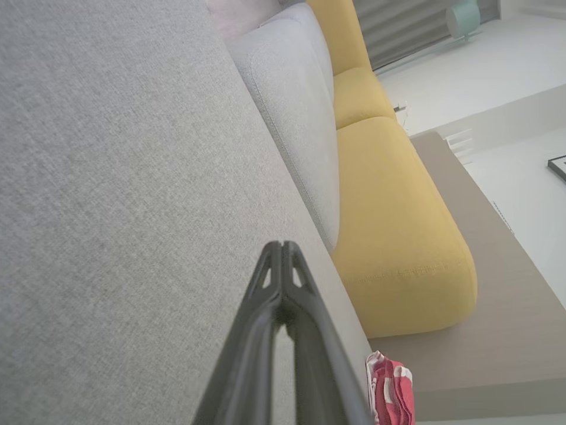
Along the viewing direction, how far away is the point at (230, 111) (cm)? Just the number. 30.4
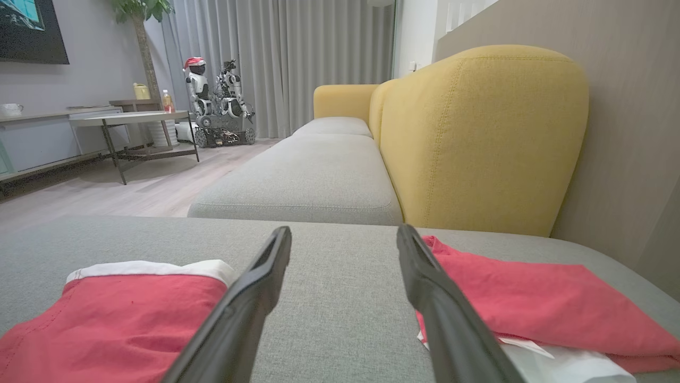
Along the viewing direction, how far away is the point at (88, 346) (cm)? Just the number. 18.3
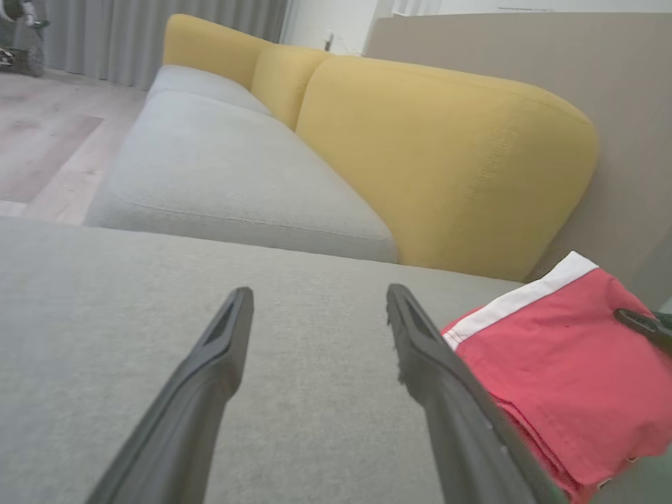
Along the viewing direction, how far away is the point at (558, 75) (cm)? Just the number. 84.5
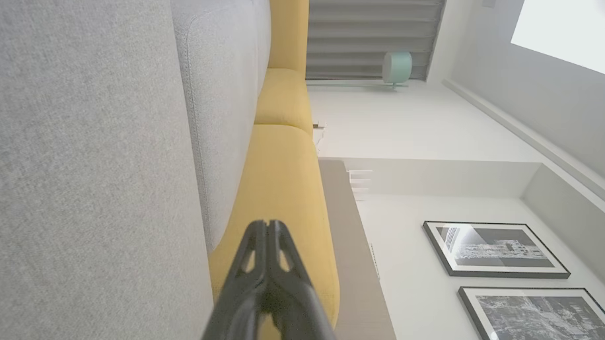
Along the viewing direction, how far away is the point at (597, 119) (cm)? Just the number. 216.3
